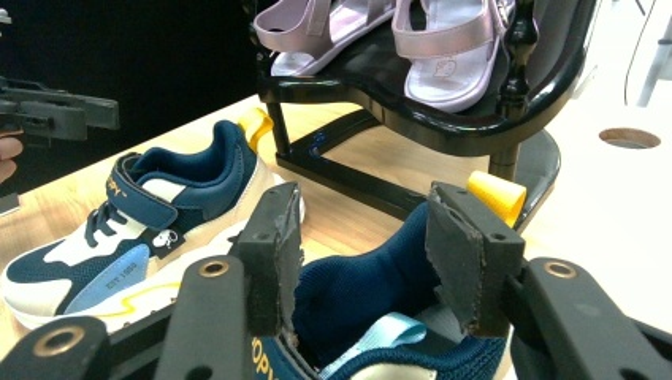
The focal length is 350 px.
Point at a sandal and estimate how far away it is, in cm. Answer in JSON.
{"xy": [449, 51], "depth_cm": 19.3}
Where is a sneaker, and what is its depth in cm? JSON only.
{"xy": [103, 274], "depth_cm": 23.3}
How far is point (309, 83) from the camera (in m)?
0.30
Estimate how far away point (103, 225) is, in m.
0.24
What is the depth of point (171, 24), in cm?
106.0
